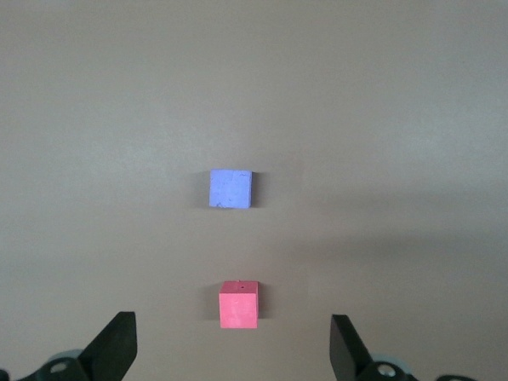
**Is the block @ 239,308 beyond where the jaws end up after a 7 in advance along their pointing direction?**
Yes.

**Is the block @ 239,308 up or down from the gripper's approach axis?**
Down.

